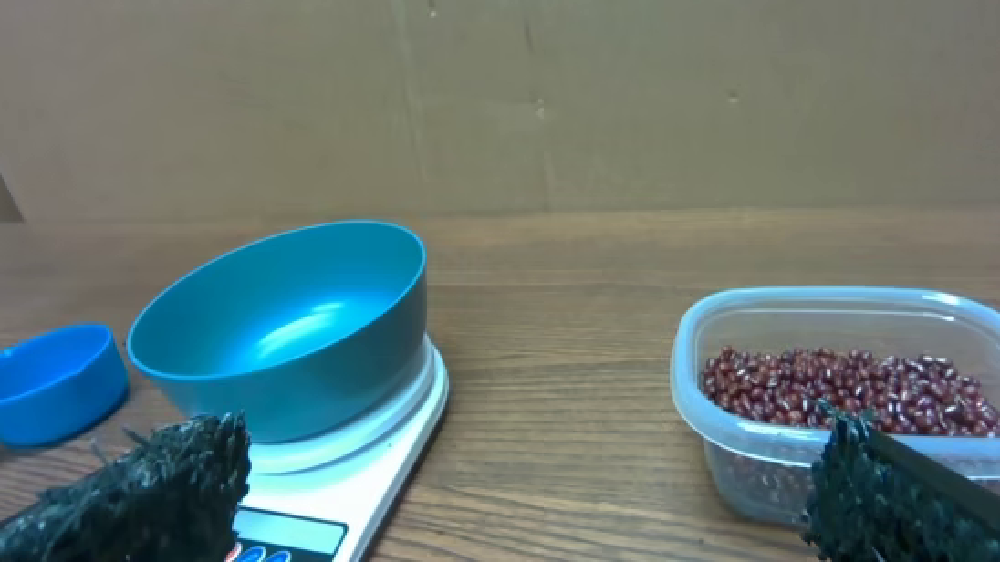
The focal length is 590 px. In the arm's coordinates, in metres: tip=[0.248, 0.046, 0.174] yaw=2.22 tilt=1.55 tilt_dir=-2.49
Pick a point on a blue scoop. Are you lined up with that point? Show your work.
Blue scoop: at (46, 387)
Spot straight below the gripper: below the image
Gap right in the image ≈ -0.342 m
Gap up in the image ≈ 0.224 m
Image right, in the arm's axes = (cos(yaw), sin(yaw)) = (cos(2.22), sin(2.22)) = (-0.605, 0.797)
Image up, in the arm's axes = (-sin(yaw), cos(yaw)) = (-0.797, -0.605)
Move = gap right × image right + gap up × image up = -0.342 × (-0.605, 0.797) + 0.224 × (-0.797, -0.605) = (0.028, -0.408) m
New position = tip + move = (0.248, 0.046) + (0.028, -0.408) = (0.276, -0.362) m
Distance to move = √(0.028² + (-0.408)²) = 0.409 m
Lined up (within 0.02 m)? 0.409 ≥ 0.02, so no
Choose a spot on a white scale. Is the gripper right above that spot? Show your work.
White scale: at (327, 480)
Spot straight below the gripper: below the image
Gap right in the image ≈ -0.135 m
Gap up in the image ≈ 0.151 m
Image right, in the arm's axes = (cos(yaw), sin(yaw)) = (cos(2.22), sin(2.22)) = (-0.605, 0.797)
Image up, in the arm's axes = (-sin(yaw), cos(yaw)) = (-0.797, -0.605)
Move = gap right × image right + gap up × image up = -0.135 × (-0.605, 0.797) + 0.151 × (-0.797, -0.605) = (-0.039, -0.199) m
New position = tip + move = (0.248, 0.046) + (-0.039, -0.199) = (0.209, -0.153) m
Distance to move = √((-0.039)² + (-0.199)²) = 0.203 m
Lined up (within 0.02 m)? 0.203 ≥ 0.02, so no
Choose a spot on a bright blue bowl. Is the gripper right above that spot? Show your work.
Bright blue bowl: at (278, 340)
Spot straight below the gripper: below the image
Gap right in the image ≈ -0.201 m
Gap up in the image ≈ 0.259 m
Image right, in the arm's axes = (cos(yaw), sin(yaw)) = (cos(2.22), sin(2.22)) = (-0.605, 0.797)
Image up, in the arm's axes = (-sin(yaw), cos(yaw)) = (-0.797, -0.605)
Move = gap right × image right + gap up × image up = -0.201 × (-0.605, 0.797) + 0.259 × (-0.797, -0.605) = (-0.085, -0.317) m
New position = tip + move = (0.248, 0.046) + (-0.085, -0.317) = (0.163, -0.271) m
Distance to move = √((-0.085)² + (-0.317)²) = 0.328 m
Lined up (within 0.02 m)? 0.328 ≥ 0.02, so no
